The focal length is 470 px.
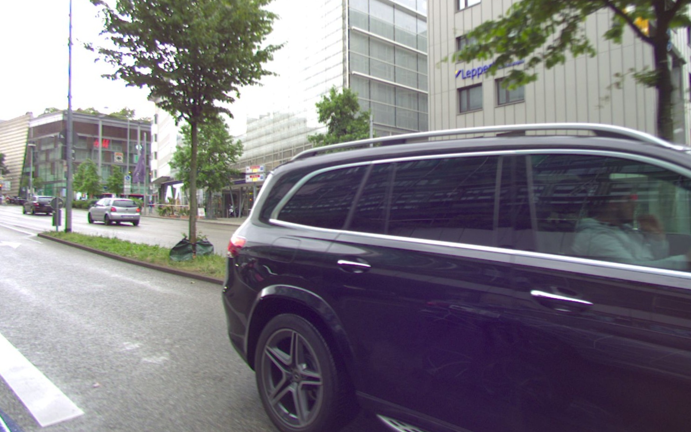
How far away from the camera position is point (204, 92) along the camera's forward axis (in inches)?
402

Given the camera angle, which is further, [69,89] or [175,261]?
[69,89]

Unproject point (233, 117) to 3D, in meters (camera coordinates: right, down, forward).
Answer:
(-2.57, -2.22, 10.82)

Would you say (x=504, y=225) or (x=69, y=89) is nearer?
(x=504, y=225)

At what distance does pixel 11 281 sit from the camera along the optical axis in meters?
8.65

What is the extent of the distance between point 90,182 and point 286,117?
106 feet

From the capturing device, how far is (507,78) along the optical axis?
5.21 meters

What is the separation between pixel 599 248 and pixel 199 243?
9105 millimetres

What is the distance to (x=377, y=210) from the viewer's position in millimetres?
2716

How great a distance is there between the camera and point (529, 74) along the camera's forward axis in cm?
515

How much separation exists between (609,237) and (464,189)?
3.54 ft

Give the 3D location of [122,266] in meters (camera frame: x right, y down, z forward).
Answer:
(-4.74, 1.03, 10.29)

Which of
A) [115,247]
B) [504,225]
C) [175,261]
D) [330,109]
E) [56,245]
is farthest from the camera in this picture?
[330,109]

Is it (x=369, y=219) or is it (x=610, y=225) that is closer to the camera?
(x=369, y=219)

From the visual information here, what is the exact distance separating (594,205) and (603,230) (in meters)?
0.17

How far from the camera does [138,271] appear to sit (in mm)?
9444

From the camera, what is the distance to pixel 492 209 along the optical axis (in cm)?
211

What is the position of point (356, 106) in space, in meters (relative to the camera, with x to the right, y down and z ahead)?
(0.58, -5.66, 24.50)

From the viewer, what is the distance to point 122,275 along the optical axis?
30.5ft

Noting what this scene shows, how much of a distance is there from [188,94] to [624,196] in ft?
33.3

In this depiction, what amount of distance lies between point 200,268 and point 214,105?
3640 mm

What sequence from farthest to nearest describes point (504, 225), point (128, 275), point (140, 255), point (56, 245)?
1. point (56, 245)
2. point (140, 255)
3. point (128, 275)
4. point (504, 225)

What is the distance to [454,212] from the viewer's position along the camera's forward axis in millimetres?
2250
